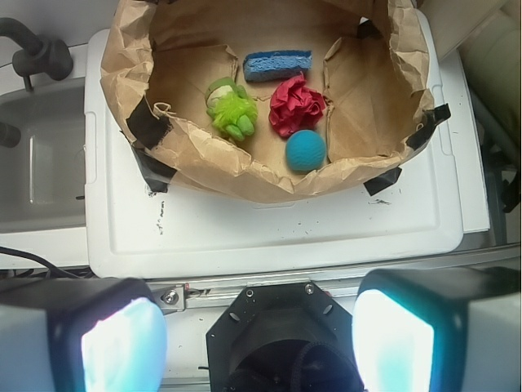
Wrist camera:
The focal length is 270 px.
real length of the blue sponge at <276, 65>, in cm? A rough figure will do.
7 cm
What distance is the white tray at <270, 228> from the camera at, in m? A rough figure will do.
0.29 m
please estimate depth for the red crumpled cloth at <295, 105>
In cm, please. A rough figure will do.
25 cm
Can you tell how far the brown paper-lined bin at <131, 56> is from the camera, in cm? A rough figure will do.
19 cm
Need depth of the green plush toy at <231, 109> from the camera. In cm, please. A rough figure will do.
25 cm
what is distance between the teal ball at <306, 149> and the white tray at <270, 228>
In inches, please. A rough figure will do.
4 in
